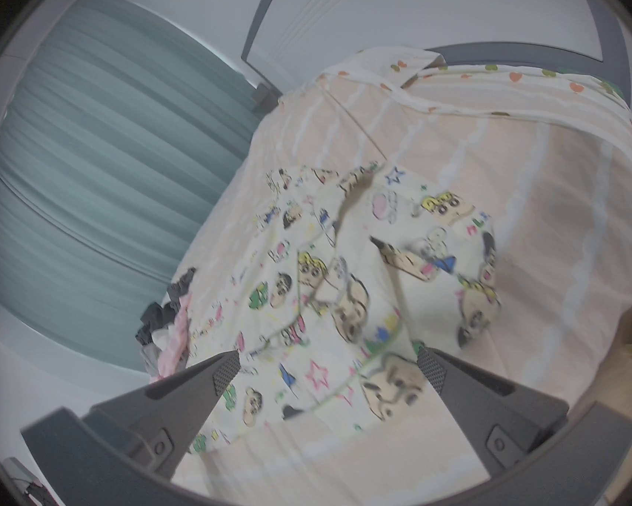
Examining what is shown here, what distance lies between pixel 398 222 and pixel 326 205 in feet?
0.301

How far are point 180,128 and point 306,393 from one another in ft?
5.439

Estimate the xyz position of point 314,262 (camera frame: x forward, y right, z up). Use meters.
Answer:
(0.233, -0.002, -0.011)

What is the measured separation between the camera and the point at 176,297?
2.205 feet

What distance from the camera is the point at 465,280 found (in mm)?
100

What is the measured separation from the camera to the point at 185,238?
1404 mm

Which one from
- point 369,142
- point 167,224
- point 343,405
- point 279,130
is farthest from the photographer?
point 167,224

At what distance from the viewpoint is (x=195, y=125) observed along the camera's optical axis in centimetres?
110.5

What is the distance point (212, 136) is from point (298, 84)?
31.94 inches

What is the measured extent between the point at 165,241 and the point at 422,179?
1.767 meters

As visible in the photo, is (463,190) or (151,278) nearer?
(463,190)

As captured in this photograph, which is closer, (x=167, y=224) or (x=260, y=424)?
(x=260, y=424)

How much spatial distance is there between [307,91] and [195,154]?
1.243m

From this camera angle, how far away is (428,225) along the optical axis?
0.525ft

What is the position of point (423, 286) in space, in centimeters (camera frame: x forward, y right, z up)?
(11.3, 7.0, -2.2)

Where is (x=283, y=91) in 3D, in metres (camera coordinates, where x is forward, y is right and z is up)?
(0.932, -0.200, 0.956)

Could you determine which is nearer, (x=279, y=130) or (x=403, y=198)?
(x=403, y=198)

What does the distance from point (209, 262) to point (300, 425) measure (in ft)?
1.928

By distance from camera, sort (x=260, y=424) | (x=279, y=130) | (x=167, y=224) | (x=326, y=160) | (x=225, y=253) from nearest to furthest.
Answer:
(x=260, y=424)
(x=326, y=160)
(x=279, y=130)
(x=225, y=253)
(x=167, y=224)

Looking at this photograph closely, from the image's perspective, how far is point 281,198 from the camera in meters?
0.377

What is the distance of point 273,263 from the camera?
1.040 ft

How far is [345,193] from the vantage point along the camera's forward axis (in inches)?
8.48

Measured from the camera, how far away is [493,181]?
0.133m
